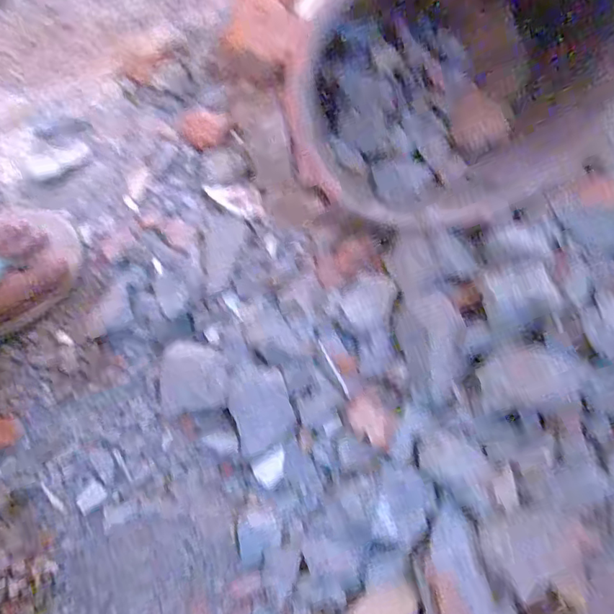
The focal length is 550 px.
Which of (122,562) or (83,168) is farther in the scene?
(83,168)

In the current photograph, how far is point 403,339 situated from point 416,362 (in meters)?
0.021

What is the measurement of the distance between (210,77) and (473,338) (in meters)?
0.384

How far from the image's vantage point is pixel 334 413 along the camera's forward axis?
1.532ft

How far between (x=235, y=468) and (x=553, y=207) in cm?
34.6

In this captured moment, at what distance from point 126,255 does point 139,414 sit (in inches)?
5.96

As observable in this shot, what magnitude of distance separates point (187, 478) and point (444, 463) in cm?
22.4

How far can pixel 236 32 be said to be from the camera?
1.931ft

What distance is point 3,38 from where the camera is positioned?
1.955 feet

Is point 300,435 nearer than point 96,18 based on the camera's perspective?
Yes

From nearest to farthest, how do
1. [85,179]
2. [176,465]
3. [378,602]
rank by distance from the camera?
1. [378,602]
2. [176,465]
3. [85,179]

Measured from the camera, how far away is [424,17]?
0.388 meters

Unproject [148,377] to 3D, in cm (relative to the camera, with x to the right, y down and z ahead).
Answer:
(-14.6, 6.5, 50.6)

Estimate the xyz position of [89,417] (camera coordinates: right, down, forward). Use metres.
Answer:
(-0.202, 0.102, 0.509)

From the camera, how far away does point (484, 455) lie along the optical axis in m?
0.432

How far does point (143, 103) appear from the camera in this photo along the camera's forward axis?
0.572 m

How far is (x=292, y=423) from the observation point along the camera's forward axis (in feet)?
1.561

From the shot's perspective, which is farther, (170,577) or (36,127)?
(36,127)

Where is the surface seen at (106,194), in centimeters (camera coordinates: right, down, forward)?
(-20.1, -11.3, 55.1)

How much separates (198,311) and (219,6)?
1.153ft

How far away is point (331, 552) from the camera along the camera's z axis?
0.452 metres

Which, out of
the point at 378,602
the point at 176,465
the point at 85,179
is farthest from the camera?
the point at 85,179

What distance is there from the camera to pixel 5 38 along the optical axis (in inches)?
23.46
